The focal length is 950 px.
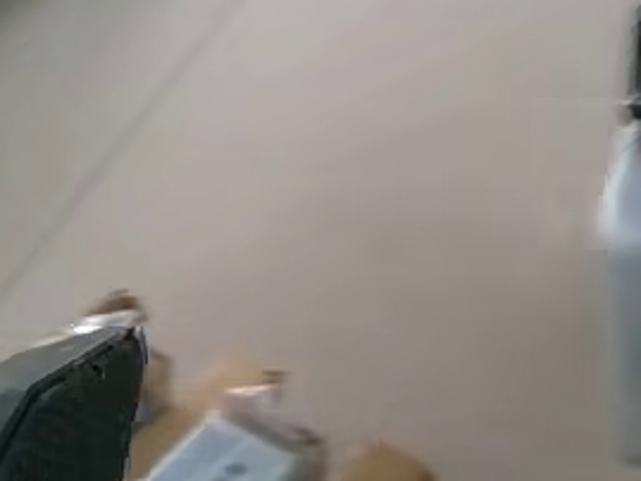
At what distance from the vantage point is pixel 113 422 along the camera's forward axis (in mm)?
94

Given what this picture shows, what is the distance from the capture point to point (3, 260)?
0.985ft

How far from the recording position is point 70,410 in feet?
0.271

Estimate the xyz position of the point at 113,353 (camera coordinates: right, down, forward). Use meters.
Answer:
(-0.021, 0.012, 0.096)

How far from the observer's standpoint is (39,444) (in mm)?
75

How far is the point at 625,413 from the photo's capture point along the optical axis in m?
0.156

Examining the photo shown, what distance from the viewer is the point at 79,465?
0.083 metres

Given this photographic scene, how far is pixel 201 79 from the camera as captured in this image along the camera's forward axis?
40.2 cm

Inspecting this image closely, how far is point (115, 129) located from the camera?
1.200 ft

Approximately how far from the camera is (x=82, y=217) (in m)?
0.321
